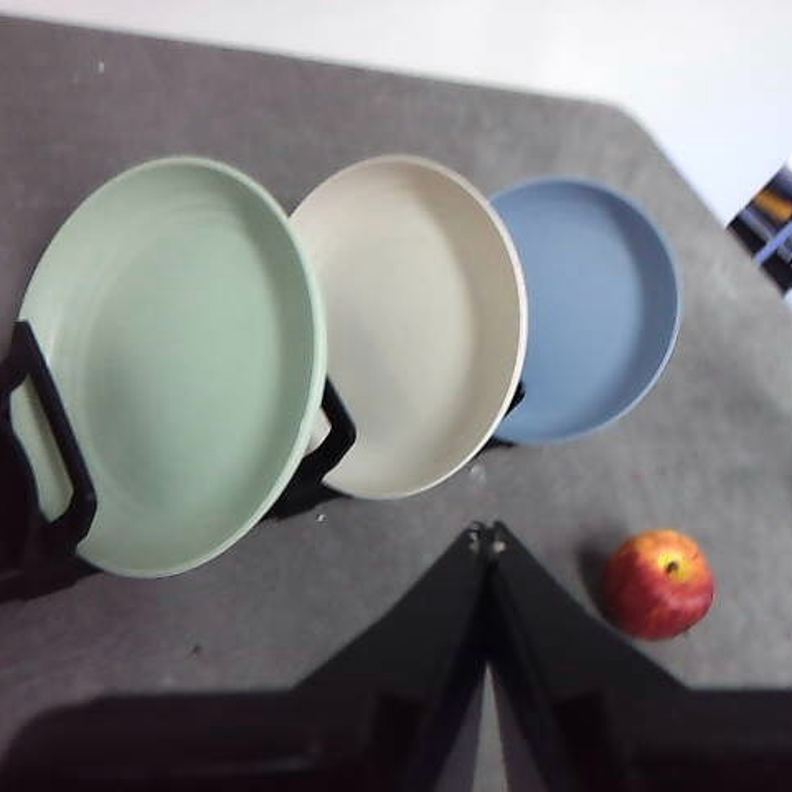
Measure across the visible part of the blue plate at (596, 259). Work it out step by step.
True size ≈ 17.7 cm
Edges: (584, 181), (589, 432)
Apparent size = √((589 − 584)² + (432 − 181)²) = 251 px
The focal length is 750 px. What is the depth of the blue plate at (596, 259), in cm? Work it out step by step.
Depth = focal length × true size ÷ apparent size = 750 × 17.7 ÷ 251 = 52.9 cm
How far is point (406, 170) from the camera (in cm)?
43.0
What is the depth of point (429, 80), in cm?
84.6
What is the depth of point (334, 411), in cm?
42.4
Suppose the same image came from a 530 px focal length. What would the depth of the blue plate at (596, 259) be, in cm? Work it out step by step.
Depth = focal length × true size ÷ apparent size = 530 × 17.7 ÷ 251 = 37.4 cm
